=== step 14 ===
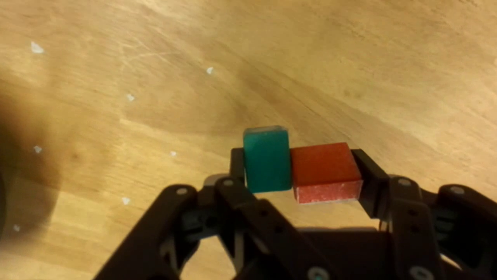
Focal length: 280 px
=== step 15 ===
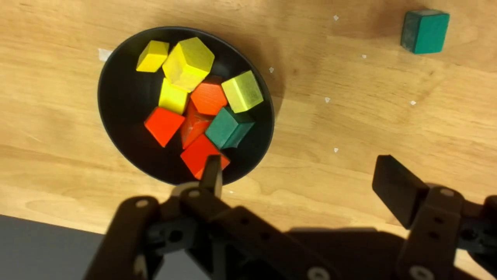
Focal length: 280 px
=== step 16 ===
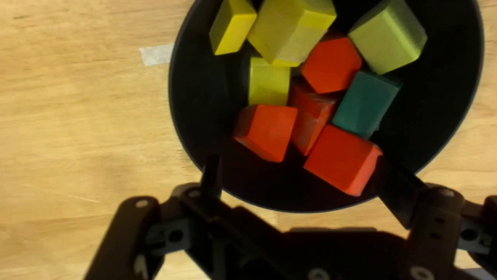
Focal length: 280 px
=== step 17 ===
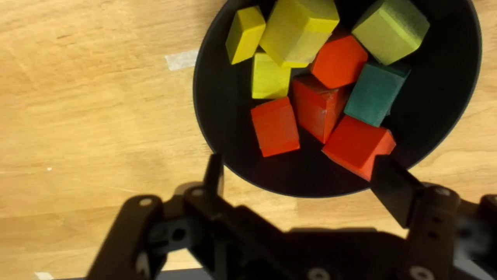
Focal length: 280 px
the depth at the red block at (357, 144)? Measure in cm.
21.3
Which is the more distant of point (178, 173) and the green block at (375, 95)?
point (178, 173)
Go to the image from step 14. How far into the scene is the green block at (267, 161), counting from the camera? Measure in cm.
15.7
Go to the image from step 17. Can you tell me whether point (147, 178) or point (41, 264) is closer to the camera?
point (147, 178)
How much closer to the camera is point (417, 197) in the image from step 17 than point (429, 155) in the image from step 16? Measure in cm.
5.8
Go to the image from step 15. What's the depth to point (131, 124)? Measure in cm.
31.8
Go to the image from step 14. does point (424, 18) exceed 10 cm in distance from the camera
yes
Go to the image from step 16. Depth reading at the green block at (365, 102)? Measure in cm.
18.8
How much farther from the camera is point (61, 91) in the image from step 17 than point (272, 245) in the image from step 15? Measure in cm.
17.2
